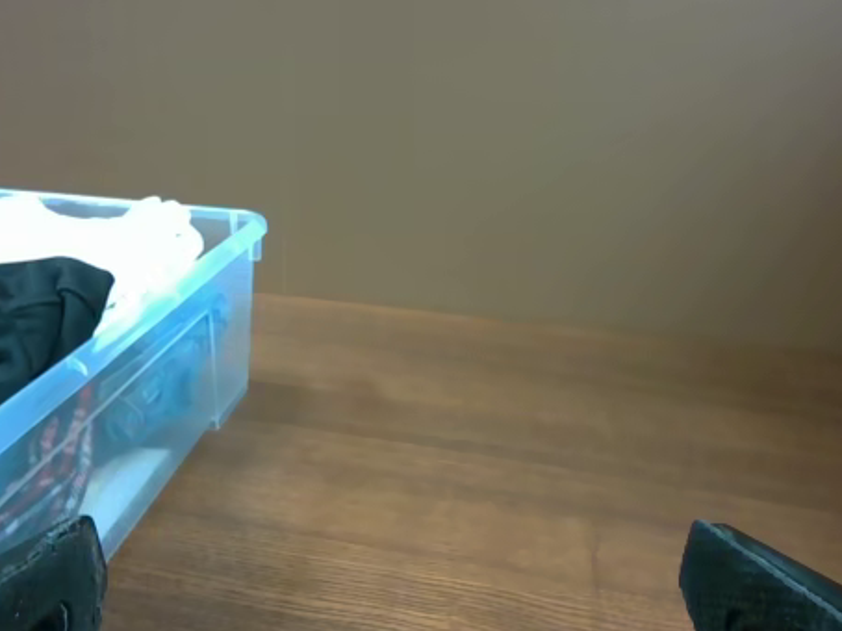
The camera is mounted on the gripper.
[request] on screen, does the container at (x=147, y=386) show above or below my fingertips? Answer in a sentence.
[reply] In the picture, the container at (x=147, y=386) is above the fingertips.
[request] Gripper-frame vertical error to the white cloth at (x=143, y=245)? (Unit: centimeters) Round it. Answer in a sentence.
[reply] The up/down offset of the white cloth at (x=143, y=245) from the tool axis, in gripper coordinates, is 4 cm down.
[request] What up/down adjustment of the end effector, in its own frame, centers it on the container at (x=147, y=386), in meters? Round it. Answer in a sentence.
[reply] The TCP, moving up or down in the gripper's frame to center on the container at (x=147, y=386), needs to go 0.09 m down.
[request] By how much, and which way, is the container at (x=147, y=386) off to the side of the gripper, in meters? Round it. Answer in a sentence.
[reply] With respect to the gripper tips, the lateral displacement of the container at (x=147, y=386) is 0.14 m left.
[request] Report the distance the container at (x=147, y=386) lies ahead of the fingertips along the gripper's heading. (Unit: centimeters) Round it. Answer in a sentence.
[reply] The gripper's remaining advance to be level with the container at (x=147, y=386) is 21 cm.
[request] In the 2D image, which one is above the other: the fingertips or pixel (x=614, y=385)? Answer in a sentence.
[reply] Pixel (x=614, y=385) appears above the fingertips in the 2D image.
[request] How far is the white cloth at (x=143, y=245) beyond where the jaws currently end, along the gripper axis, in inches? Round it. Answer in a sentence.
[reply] Projected onto the approach axis, the distance from the fingertips to the white cloth at (x=143, y=245) comes to 12 in.
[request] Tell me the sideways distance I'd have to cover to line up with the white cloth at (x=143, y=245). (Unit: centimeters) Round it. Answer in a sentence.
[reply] In the left-right direction, the white cloth at (x=143, y=245) is displaced from the claw by 18 cm left.
